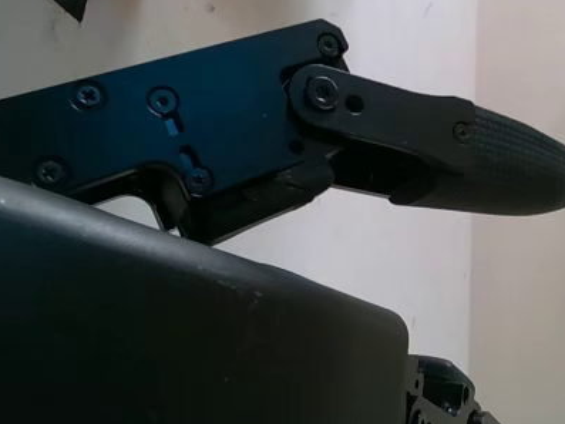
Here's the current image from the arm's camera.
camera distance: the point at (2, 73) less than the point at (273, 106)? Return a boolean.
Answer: false
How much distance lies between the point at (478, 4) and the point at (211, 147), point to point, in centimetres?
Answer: 83.2
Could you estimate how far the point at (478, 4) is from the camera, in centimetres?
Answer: 79.9
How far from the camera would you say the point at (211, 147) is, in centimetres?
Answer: 8.7
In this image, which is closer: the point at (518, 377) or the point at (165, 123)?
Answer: point at (165, 123)
